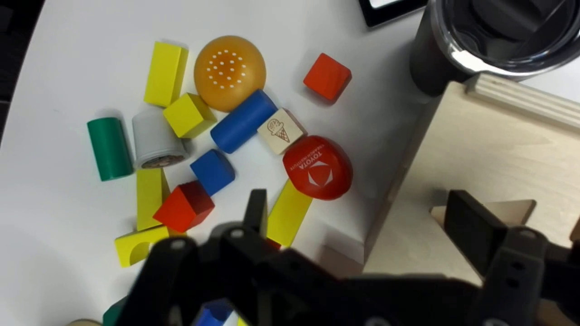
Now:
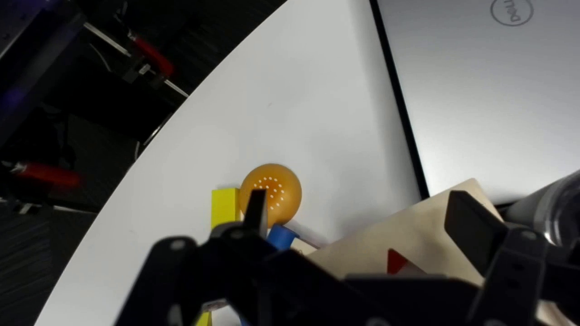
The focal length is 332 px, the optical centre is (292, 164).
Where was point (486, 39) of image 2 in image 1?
out of view
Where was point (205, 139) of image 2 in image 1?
out of view
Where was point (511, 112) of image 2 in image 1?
out of view
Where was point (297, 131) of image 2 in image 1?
out of view
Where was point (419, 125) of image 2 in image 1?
out of view
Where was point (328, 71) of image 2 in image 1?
out of view
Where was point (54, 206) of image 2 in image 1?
out of view
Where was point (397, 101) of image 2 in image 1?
out of view
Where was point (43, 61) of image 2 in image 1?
out of view
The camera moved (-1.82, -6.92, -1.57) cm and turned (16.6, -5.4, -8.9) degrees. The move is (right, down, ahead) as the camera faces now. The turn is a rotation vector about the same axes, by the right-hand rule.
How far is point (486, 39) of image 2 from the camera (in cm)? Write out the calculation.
Match in image 1: out of view, so can't triangulate
Depth ≈ 30.6 cm
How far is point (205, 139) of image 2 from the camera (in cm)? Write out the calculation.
Match in image 1: out of view, so can't triangulate
Depth ≈ 40.2 cm
